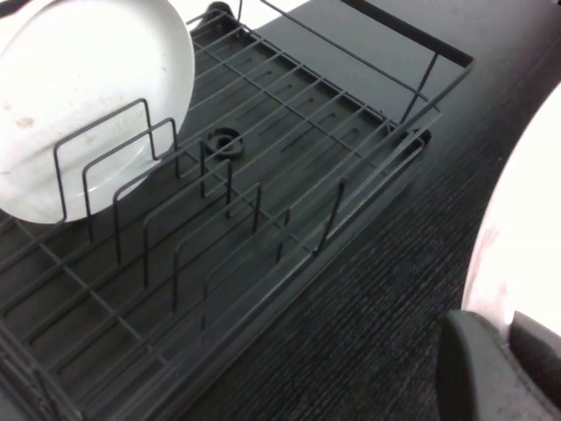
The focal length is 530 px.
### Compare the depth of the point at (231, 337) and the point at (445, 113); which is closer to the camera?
Going with the point at (231, 337).

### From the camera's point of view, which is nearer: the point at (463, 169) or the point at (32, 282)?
The point at (32, 282), I think.

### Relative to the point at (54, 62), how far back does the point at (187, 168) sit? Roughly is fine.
I'd say 133 millimeters.

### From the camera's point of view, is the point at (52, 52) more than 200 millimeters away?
Yes.

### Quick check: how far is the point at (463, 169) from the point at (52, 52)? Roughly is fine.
Estimated: 421 millimeters.

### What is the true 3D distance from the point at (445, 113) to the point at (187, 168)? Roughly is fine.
Roughly 326 millimeters.

